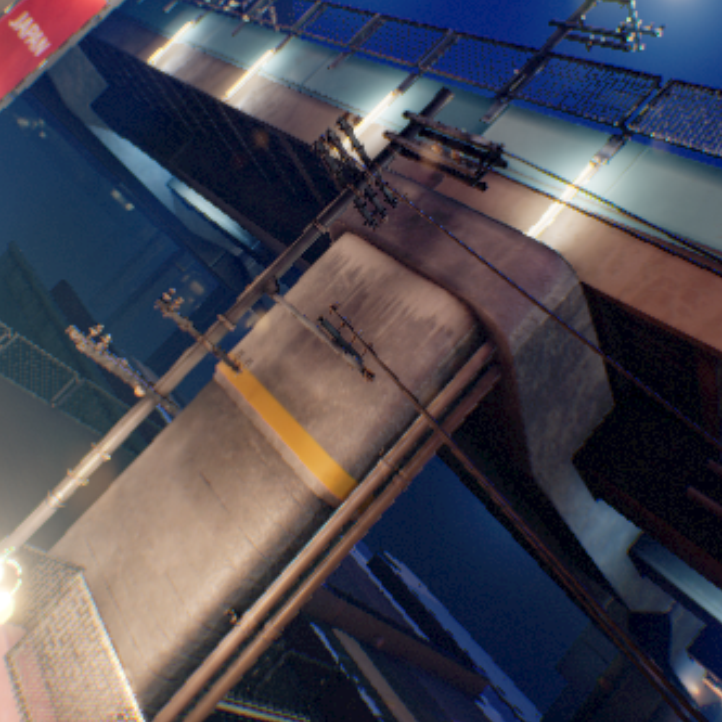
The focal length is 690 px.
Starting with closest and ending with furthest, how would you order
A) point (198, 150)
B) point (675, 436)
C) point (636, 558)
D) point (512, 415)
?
1. point (512, 415)
2. point (675, 436)
3. point (636, 558)
4. point (198, 150)

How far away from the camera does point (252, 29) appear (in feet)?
60.5

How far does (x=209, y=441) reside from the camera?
1081cm

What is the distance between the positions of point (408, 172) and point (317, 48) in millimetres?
5907

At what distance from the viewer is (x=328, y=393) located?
1016 cm

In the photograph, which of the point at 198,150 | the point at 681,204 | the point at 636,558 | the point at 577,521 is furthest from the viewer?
the point at 198,150

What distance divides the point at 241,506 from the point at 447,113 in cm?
817

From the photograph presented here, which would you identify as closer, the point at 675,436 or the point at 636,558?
the point at 675,436

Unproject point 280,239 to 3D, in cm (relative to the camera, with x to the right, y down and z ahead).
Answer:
(-223, -344, 1884)

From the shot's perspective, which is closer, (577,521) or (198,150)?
(577,521)

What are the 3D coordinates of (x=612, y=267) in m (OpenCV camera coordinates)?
(3.58, -1.39, 9.96)

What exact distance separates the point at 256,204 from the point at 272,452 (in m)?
11.7

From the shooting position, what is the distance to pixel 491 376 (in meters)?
10.4

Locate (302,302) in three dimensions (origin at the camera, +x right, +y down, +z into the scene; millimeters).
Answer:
(-962, -1013, 11271)

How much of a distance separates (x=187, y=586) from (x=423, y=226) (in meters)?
6.14

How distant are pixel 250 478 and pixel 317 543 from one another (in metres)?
1.31

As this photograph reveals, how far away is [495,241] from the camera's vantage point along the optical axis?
10.0 metres

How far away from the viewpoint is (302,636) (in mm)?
18928

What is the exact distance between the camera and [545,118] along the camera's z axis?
11852 mm

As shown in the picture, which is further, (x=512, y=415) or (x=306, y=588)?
(x=512, y=415)

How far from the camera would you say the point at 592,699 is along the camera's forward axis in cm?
3528

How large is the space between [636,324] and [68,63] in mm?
26545

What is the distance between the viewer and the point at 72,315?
100 feet
